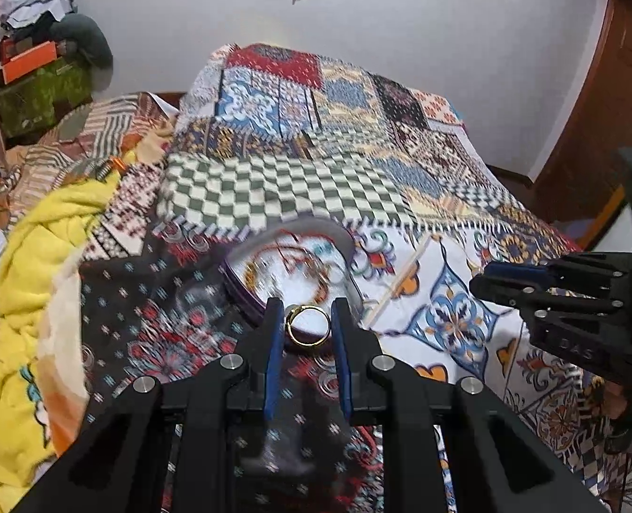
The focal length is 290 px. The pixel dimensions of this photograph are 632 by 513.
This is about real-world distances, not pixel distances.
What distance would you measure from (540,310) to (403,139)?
573 mm

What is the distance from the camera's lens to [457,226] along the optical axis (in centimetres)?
29.0

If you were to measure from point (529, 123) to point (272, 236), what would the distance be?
87.77 inches

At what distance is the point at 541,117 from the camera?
1.45 m

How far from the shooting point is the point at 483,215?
1.065ft

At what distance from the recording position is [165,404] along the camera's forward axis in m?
0.07

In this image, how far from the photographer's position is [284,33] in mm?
1082

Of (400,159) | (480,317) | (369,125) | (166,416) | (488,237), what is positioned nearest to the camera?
(166,416)

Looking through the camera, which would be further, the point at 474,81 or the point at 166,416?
the point at 474,81

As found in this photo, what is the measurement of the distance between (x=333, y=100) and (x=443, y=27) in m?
1.14

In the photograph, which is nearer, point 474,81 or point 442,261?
point 442,261

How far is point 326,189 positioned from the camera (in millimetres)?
283

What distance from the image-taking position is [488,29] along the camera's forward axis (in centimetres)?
102.0

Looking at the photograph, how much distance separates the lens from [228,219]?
25.4 centimetres

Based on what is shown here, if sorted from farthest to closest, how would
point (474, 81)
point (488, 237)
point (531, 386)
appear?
1. point (474, 81)
2. point (488, 237)
3. point (531, 386)

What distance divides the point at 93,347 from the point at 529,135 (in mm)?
2449

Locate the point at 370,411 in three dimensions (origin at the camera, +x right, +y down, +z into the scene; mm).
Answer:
(14, 41, 68)

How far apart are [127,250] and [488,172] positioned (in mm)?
744

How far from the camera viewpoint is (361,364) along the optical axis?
0.273 feet

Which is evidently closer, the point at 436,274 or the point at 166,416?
the point at 166,416

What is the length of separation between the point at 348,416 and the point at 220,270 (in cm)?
17.3

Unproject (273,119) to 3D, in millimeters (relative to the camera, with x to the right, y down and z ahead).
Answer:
(-82, -266, 517)

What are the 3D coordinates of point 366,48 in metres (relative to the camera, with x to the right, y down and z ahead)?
(0.261, -1.038, 1.173)
